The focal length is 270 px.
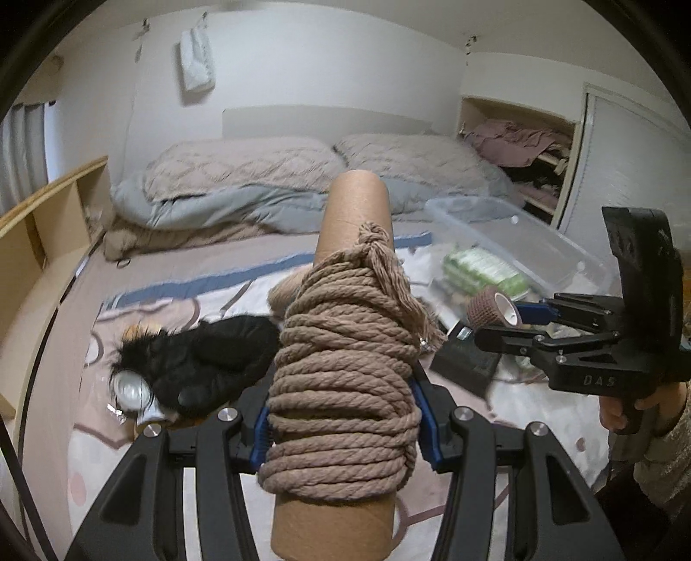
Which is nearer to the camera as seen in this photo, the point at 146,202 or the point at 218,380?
the point at 218,380

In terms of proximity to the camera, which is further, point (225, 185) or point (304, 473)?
point (225, 185)

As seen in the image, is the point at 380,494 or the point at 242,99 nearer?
the point at 380,494

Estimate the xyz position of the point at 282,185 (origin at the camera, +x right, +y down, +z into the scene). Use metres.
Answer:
(-0.183, -0.338, 0.745)

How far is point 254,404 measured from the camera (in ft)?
0.278

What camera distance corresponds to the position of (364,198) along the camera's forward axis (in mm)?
143

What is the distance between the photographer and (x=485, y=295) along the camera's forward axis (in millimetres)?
174

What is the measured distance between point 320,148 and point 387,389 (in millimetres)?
937

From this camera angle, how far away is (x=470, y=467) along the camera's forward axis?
2.07 inches

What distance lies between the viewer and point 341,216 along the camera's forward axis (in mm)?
136

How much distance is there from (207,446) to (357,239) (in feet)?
0.330

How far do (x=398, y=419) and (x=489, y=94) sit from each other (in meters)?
1.758

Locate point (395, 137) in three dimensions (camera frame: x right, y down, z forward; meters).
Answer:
(0.238, -0.710, 1.021)

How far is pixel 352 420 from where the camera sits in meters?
0.076

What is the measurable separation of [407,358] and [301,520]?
6.8 cm

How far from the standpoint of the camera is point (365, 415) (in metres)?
0.078

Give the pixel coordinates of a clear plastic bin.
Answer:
(518,255)

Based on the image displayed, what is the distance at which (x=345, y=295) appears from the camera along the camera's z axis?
0.094 metres
